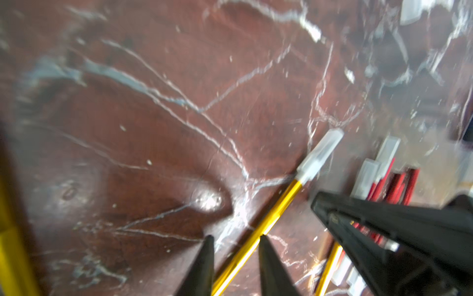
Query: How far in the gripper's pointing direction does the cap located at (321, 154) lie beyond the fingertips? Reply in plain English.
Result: The remaining forward travel before the fingers are even with the cap located at (321, 154) is 2.0 inches.
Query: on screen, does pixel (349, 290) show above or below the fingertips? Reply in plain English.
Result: Pixel (349, 290) appears below the fingertips in the 2D image.
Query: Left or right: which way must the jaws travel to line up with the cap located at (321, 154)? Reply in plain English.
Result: With respect to the fingers, the cap located at (321, 154) is located on the right.
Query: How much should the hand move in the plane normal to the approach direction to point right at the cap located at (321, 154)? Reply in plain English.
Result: In the gripper frame, pointing the fingers straight at the cap located at (321, 154) calls for a shift of 2.6 inches to the right and 1.0 inches up.
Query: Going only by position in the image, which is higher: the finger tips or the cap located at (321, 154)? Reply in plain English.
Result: The cap located at (321, 154) is higher in the image.
